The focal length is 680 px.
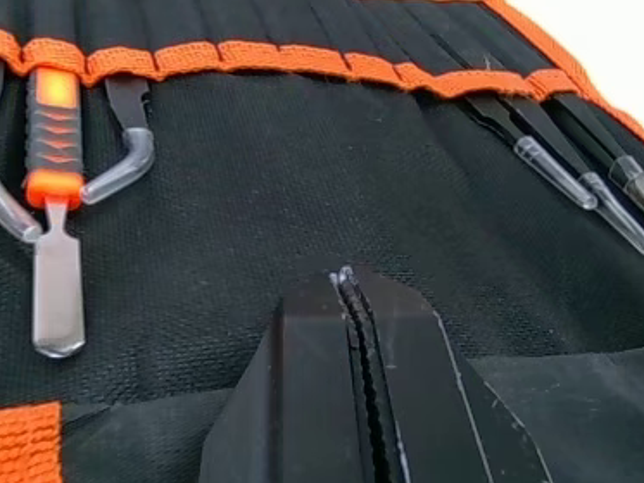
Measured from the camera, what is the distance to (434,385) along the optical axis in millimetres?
68

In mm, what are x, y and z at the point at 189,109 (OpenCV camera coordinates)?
(-29, -28, 146)

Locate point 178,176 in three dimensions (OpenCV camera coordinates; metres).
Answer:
(-0.027, -0.012, 0.129)

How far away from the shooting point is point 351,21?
19.3 cm

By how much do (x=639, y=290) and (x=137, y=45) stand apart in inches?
4.81

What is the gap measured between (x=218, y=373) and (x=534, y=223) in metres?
0.083

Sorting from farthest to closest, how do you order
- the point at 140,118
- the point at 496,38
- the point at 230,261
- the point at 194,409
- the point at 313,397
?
the point at 496,38, the point at 140,118, the point at 230,261, the point at 194,409, the point at 313,397

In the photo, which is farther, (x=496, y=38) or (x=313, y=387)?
(x=496, y=38)

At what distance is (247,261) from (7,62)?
7.4 cm

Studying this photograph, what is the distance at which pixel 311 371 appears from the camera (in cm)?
7.0

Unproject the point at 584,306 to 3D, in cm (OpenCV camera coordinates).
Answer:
(5.0, 1.2, 13.3)

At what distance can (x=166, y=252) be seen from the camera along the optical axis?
0.114 meters

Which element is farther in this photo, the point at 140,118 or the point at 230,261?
the point at 140,118

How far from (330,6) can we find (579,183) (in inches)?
3.35

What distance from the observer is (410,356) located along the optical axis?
0.071 metres

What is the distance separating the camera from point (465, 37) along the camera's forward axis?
0.209m

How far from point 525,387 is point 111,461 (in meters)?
0.065

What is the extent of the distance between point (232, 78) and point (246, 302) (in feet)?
0.226

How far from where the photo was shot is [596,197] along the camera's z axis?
0.166 meters

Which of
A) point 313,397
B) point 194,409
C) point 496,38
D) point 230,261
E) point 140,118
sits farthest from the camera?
point 496,38

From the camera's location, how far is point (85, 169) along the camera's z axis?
0.126m

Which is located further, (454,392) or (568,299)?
(568,299)

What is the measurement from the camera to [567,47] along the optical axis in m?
0.242
